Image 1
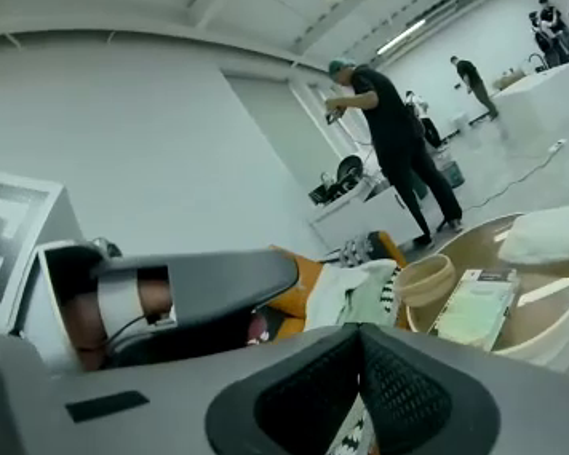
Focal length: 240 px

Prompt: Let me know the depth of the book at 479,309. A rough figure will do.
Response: Around 45 cm

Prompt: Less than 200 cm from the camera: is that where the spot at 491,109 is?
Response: No

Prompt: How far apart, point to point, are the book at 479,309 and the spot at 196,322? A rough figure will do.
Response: Around 63 cm

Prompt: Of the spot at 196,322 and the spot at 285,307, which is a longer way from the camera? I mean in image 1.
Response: The spot at 285,307

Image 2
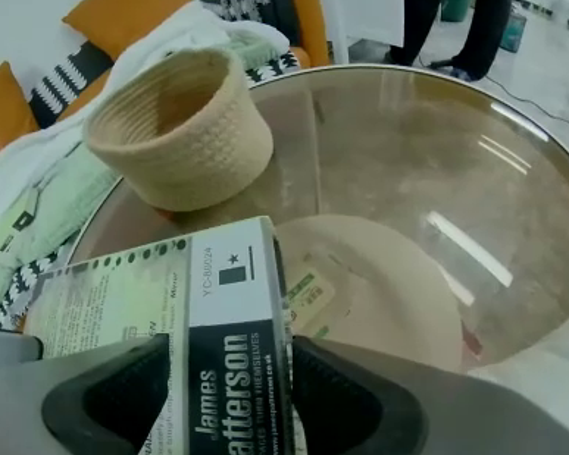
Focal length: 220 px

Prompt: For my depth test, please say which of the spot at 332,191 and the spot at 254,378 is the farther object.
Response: The spot at 332,191

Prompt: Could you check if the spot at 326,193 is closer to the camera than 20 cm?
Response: No

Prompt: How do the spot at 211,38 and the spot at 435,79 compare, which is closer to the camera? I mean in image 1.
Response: The spot at 211,38

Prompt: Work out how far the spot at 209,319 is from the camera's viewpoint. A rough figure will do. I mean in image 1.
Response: Around 12 cm

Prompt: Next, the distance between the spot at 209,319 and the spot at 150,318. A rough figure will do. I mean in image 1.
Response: Around 3 cm

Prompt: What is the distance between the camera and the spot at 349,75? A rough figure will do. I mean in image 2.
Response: Around 26 cm

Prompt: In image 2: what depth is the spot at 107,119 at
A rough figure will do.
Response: Around 18 cm

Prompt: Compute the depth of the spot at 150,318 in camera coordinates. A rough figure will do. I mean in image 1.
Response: Around 11 cm

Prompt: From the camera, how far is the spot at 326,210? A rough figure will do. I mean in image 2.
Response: Around 38 cm

